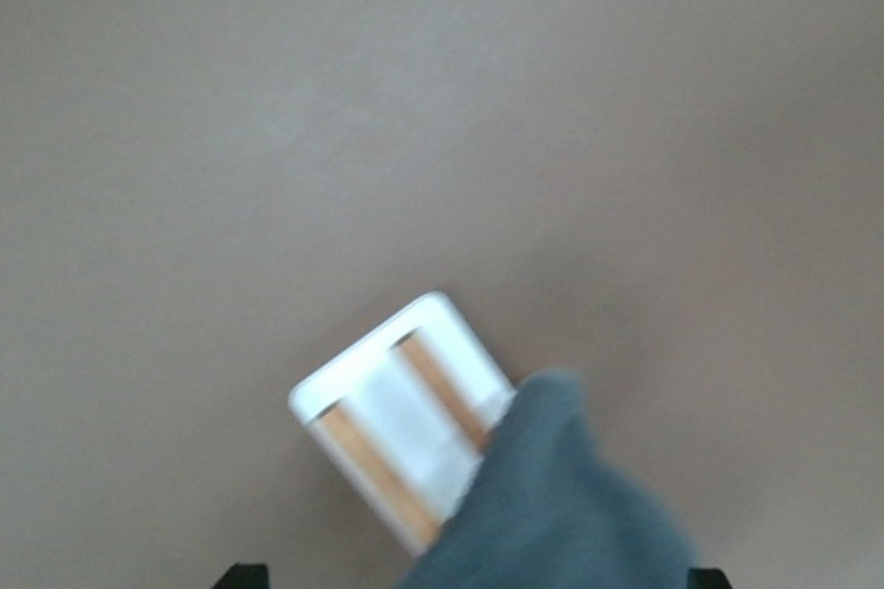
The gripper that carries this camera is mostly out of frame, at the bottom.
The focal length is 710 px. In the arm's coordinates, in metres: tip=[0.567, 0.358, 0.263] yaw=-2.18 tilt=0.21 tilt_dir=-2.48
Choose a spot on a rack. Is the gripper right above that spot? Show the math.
Rack: pixel (393, 377)
Spot straight below the gripper: (419, 355)
Error right in the image: about -0.015 m
Error up in the image: about -0.012 m
Image right, in the arm's axes = (cos(yaw), sin(yaw)) = (cos(-2.18), sin(-2.18)) = (-0.572, -0.820)
Image up, in the arm's axes = (-sin(yaw), cos(yaw)) = (0.820, -0.572)
Move = error right * image right + error up * image up = -0.015 * (-0.572, -0.820) + (-0.012) * (0.820, -0.572) = (-0.001, 0.019) m
Target = tip + move = (0.567, 0.358) + (-0.001, 0.019) = (0.566, 0.377) m
Distance to move = sqrt((-0.001)^2 + 0.019^2) = 0.019 m
Lined up (within 0.02 m)? 0.019 < 0.02, so yes
